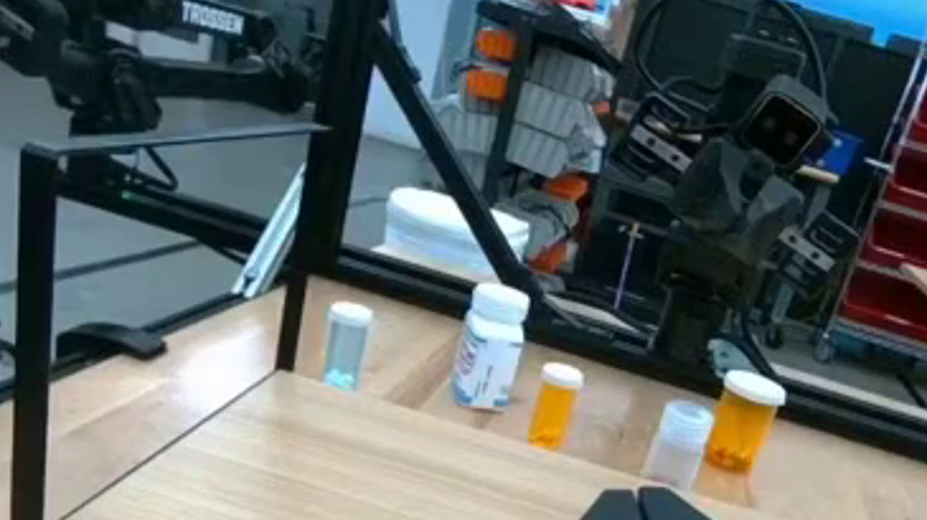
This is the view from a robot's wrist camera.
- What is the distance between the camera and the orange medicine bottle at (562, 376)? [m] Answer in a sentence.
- The orange medicine bottle at (562, 376) has a depth from the camera of 0.524 m.
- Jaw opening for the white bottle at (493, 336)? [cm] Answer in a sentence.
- The span of the white bottle at (493, 336) from edge to edge is 4.4 cm.
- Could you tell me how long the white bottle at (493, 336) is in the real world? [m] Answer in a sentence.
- The span of the white bottle at (493, 336) along its longest direction is 0.087 m.
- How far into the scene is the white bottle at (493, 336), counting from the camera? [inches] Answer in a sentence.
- Along the camera's viewing axis, the white bottle at (493, 336) is 22.6 in out.
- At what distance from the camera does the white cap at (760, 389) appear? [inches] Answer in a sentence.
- The white cap at (760, 389) is at a depth of 23.5 in.
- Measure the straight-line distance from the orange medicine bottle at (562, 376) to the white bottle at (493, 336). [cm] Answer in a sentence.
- Going straight from the orange medicine bottle at (562, 376) to the white bottle at (493, 336) covers 7.5 cm.
